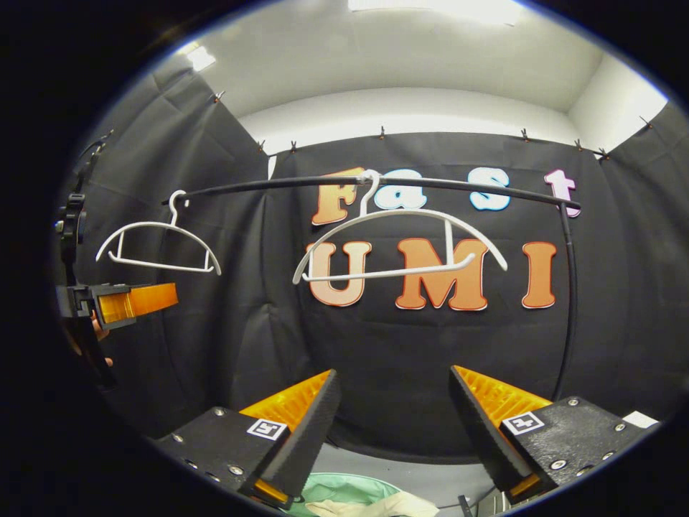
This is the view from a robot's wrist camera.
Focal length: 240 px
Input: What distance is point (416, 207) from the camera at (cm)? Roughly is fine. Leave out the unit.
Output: 103
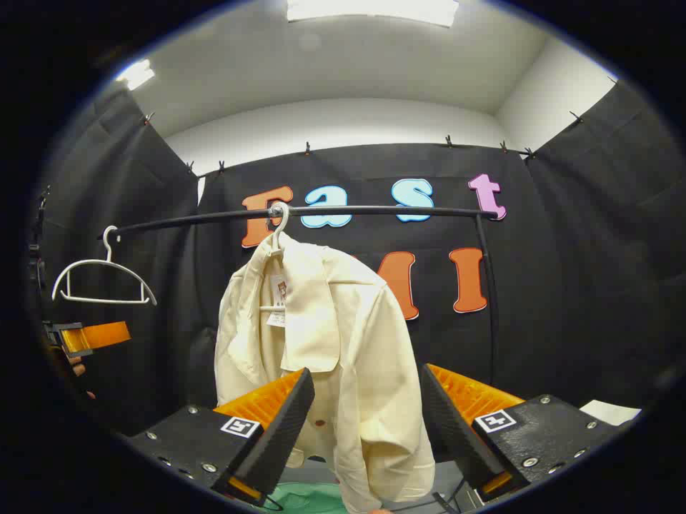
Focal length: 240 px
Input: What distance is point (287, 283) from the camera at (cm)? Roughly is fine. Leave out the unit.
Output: 31
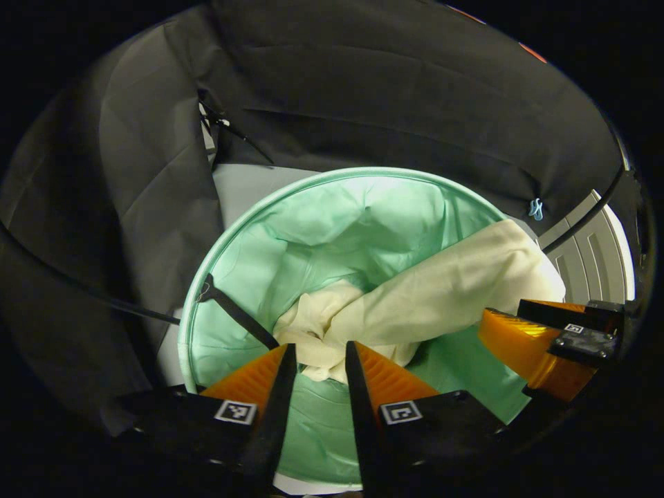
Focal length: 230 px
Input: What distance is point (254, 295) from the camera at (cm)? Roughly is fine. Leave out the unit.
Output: 20
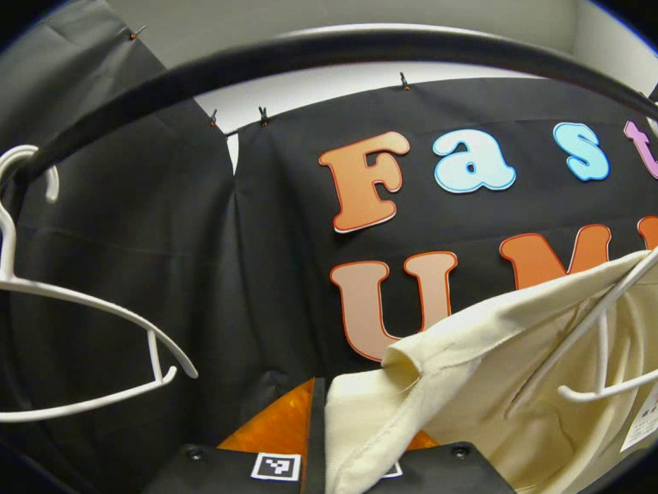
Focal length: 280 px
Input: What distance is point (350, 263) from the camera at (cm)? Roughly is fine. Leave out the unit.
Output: 70
